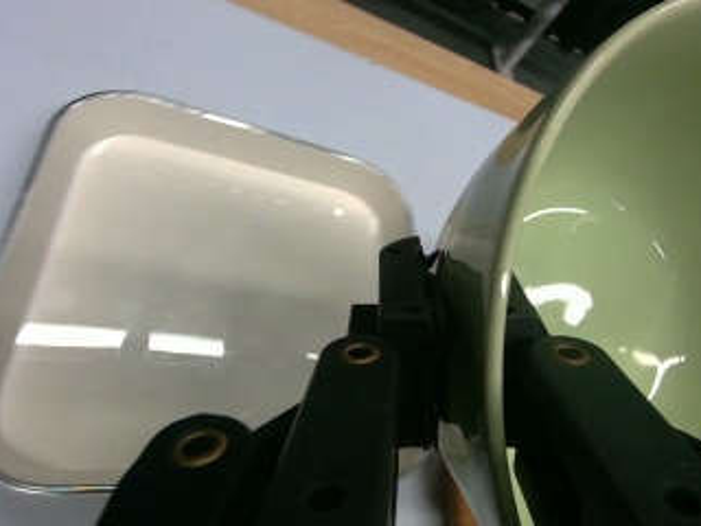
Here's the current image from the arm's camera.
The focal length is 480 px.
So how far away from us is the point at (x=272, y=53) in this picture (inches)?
11.1 in.
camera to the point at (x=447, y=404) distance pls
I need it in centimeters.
8.2 cm.
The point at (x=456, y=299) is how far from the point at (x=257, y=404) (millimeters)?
116 mm.
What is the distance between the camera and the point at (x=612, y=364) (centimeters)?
6.6 cm.
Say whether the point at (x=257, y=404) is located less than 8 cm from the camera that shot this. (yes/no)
No.
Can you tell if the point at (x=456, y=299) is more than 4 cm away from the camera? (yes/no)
Yes.
